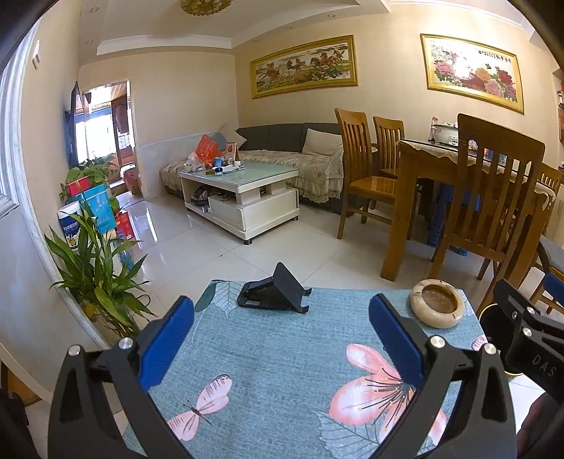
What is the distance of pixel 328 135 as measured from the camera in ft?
7.460

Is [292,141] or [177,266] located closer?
[177,266]

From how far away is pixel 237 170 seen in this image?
1747 mm

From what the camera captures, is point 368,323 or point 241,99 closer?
point 368,323

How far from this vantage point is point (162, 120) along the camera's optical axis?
8.597 feet

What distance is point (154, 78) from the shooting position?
2226mm

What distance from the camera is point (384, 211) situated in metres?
1.950

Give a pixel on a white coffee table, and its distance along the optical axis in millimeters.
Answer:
(243,198), 1514 millimeters

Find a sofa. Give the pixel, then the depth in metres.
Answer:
[282,141], 2.806 metres

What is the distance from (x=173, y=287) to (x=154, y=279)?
0.200 meters

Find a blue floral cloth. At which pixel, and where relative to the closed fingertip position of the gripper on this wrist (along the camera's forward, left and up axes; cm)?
(282, 353), offset (20.4, 0.0, -17.0)

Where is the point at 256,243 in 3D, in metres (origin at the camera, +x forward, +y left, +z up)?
(1.599, 0.191, -0.062)

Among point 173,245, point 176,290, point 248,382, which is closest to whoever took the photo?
point 248,382

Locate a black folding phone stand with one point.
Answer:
(275,293)

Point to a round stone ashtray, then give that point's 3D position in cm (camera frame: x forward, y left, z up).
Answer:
(437, 304), at (37.5, -34.5, -15.5)

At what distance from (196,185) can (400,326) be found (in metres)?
2.377

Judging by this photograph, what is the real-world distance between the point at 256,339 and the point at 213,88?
3.948m

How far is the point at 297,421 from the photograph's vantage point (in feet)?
0.735

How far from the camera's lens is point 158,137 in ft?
8.799

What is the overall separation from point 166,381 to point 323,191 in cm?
183.6

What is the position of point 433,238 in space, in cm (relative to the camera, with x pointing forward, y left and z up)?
(138.5, -116.2, -2.7)

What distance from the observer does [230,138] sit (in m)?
3.342
